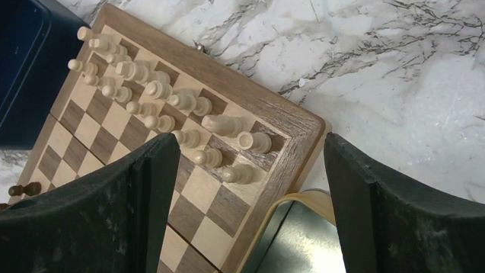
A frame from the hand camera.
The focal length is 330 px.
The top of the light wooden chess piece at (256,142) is 5.5 cm above the work surface.
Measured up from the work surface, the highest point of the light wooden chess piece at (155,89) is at 7.3 cm.
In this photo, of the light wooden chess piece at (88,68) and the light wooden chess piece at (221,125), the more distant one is the light wooden chess piece at (88,68).
